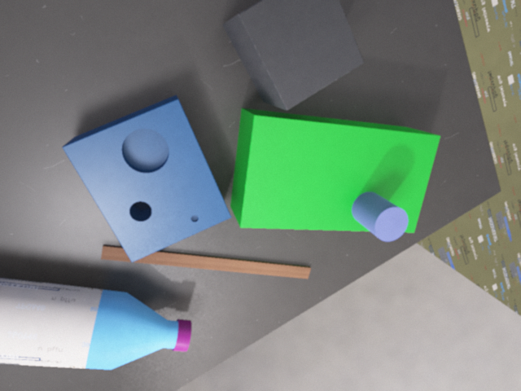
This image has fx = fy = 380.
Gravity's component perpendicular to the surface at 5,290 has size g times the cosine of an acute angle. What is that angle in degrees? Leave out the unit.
79
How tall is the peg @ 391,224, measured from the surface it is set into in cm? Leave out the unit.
4
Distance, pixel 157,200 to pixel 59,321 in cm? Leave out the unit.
13
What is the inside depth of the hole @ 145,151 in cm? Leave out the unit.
1
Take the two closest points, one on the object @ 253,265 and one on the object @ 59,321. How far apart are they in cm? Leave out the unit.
3
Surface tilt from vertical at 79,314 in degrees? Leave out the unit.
36
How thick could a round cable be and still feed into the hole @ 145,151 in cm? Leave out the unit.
4
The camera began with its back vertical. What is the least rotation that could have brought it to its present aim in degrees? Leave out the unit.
67
